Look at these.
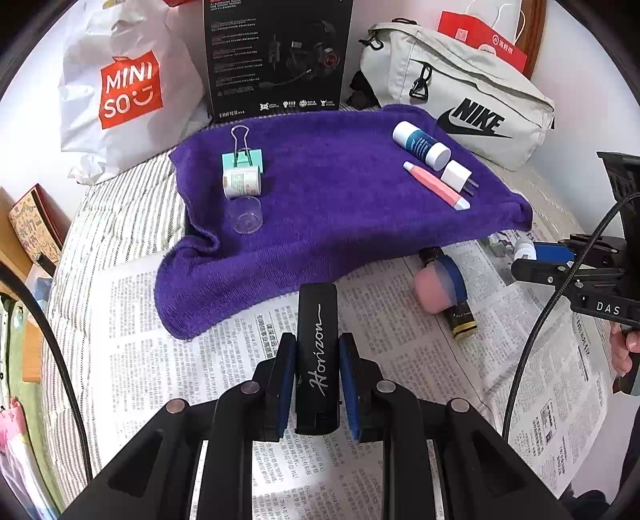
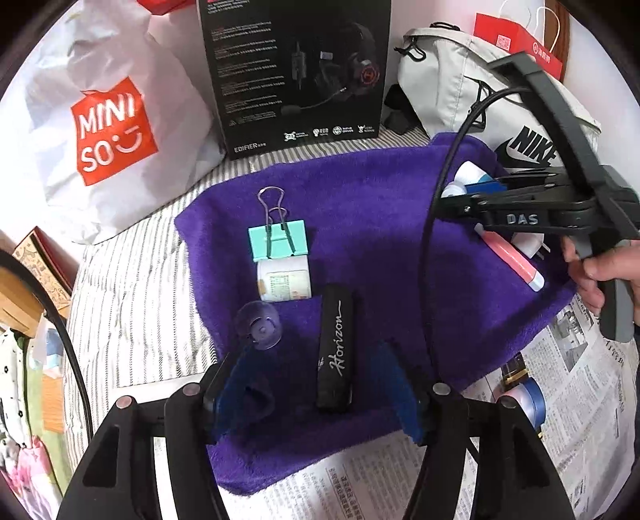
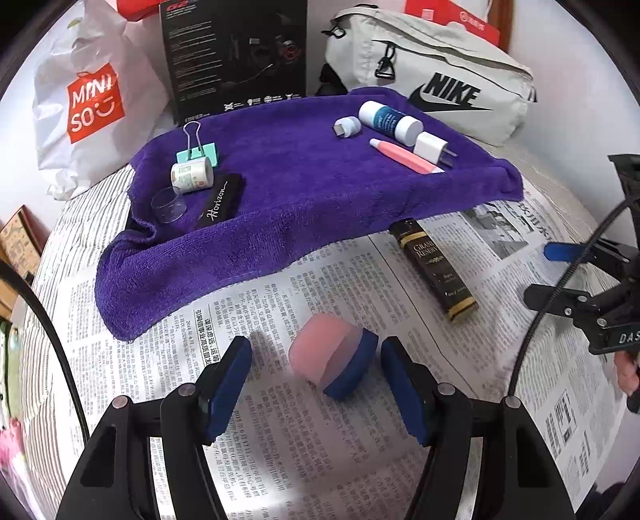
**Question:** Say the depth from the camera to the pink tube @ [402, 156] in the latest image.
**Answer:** About 8.1 inches

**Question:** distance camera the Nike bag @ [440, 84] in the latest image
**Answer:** About 9.5 inches

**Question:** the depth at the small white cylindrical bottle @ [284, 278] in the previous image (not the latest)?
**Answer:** About 5.7 inches

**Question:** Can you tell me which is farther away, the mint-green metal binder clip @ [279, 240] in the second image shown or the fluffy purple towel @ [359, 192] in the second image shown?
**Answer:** The fluffy purple towel

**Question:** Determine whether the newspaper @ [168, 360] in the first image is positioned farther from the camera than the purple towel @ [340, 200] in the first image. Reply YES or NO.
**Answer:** NO

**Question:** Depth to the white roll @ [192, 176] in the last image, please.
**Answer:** About 6.7 inches

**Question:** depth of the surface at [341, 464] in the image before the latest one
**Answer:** About 4.4 inches

